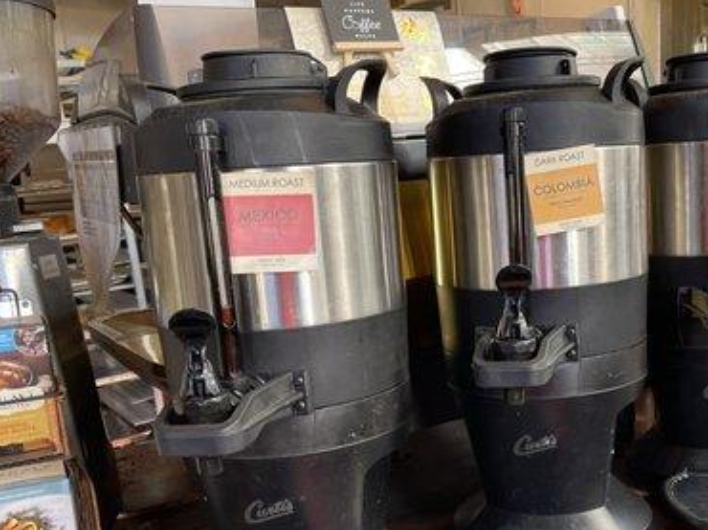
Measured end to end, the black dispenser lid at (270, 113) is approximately 20 cm.
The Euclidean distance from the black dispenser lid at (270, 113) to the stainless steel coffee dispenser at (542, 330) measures 32 cm.
